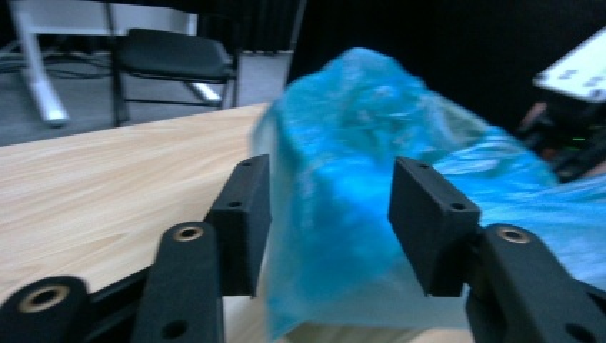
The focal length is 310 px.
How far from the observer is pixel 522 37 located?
3.181 ft

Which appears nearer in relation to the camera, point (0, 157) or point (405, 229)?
point (405, 229)

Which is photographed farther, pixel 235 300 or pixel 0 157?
pixel 0 157

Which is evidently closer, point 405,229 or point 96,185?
point 405,229

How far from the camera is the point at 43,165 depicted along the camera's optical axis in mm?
369

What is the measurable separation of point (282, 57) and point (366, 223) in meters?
2.745

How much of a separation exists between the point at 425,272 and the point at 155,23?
201.5cm

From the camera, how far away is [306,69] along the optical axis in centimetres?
161.1

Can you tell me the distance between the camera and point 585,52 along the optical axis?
286mm

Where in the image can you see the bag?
(358,165)

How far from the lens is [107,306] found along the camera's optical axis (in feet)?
0.198

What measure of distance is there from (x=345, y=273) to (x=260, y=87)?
208.9cm

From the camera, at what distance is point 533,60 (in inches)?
37.90

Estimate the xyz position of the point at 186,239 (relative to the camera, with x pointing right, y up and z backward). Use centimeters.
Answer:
(-2.5, -1.5, -6.7)

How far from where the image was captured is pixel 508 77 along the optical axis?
1.029m

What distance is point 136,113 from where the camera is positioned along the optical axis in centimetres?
150.7

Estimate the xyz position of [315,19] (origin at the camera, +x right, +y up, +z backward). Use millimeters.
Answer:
(56, 713, -1446)

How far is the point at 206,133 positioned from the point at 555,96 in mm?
450
